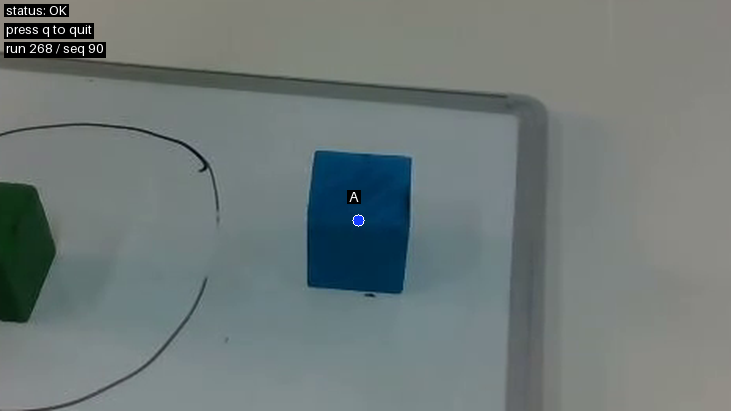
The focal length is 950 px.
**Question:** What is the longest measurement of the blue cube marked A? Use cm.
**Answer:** ~6.9 centimeters

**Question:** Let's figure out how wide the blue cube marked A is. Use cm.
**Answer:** ~4.8 centimeters

